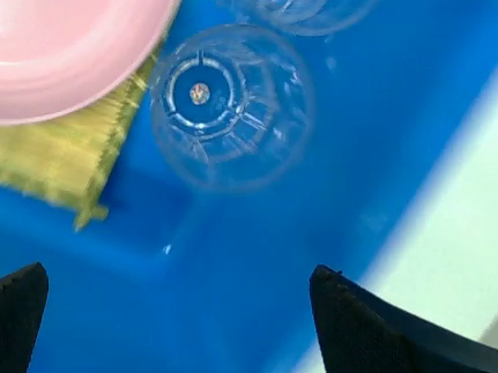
(1) how far left-right is the pink plate located at (0,22) relative to the hand
Solution: 102 mm to the left.
(2) Estimate how much forward motion is left before the fingertips draw level with the pink plate located at (0,22).
Solution: 157 mm.
